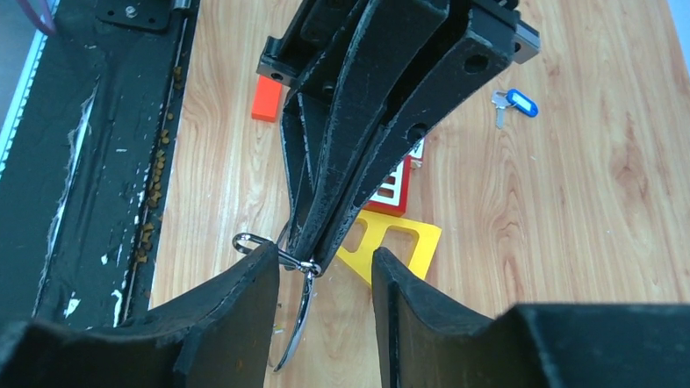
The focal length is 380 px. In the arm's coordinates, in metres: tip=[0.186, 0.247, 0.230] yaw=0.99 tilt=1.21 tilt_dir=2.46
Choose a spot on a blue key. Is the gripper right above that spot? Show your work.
Blue key: pixel (517, 99)
Spot straight below the gripper: (317, 259)
Offset right in the image ≈ 0.287 m
Offset up in the image ≈ 0.248 m
Image right, in the arm's axes = (cos(yaw), sin(yaw)) = (cos(0.99), sin(0.99)) = (0.549, 0.836)
Image up, in the arm's axes = (-sin(yaw), cos(yaw)) = (-0.836, 0.549)
Move = offset right × image right + offset up × image up = 0.287 × (0.549, 0.836) + 0.248 × (-0.836, 0.549) = (-0.050, 0.376) m
Goal = tip + move = (0.186, 0.247) + (-0.050, 0.376) = (0.136, 0.623) m
Distance to move = √((-0.050)² + 0.376²) = 0.379 m
Lined up (within 0.02 m)? 0.379 ≥ 0.02, so no
